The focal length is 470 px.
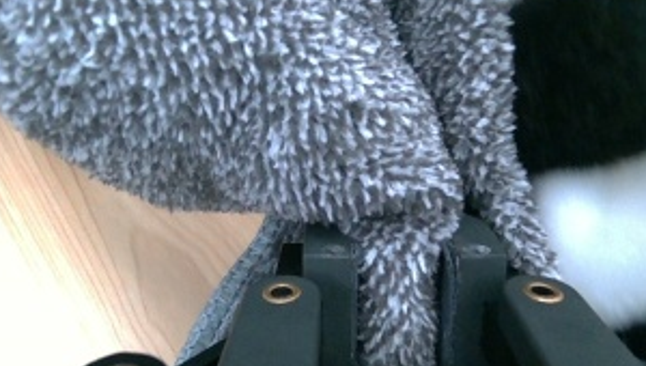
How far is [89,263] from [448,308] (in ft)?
0.449

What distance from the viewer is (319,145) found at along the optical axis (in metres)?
0.078

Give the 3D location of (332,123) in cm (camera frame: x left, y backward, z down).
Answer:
(-0.2, -7.7, -1.0)

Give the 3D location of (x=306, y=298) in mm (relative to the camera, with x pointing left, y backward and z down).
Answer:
(2, -70, 17)

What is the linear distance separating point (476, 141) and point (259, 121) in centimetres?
4.1

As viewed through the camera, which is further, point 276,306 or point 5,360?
point 5,360

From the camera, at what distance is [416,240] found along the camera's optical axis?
0.081 m

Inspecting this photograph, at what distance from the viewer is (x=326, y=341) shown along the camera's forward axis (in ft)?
0.252

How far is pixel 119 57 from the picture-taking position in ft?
0.244

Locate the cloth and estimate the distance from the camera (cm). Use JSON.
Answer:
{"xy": [246, 85], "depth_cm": 7.7}

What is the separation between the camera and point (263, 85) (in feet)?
0.253

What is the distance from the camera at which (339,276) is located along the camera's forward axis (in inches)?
3.01

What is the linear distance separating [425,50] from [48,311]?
151mm

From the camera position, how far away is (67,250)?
170 mm

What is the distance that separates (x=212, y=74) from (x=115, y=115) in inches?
0.68

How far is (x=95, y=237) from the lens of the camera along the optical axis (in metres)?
0.172

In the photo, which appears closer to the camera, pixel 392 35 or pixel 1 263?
pixel 392 35
